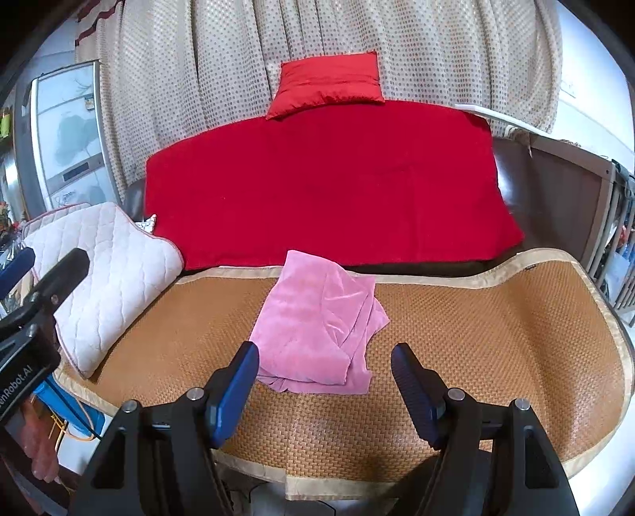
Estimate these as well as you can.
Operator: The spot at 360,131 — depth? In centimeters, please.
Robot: That's 72.3 cm.
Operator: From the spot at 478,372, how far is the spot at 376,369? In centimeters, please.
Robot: Straight line: 22.1 cm.
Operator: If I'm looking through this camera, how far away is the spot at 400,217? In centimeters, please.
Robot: Around 74.5 cm.
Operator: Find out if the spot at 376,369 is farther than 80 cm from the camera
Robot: No.
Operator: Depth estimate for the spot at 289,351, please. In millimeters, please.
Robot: Approximately 430 mm.
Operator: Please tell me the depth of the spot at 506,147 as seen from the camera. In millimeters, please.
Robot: It's 696 mm away.
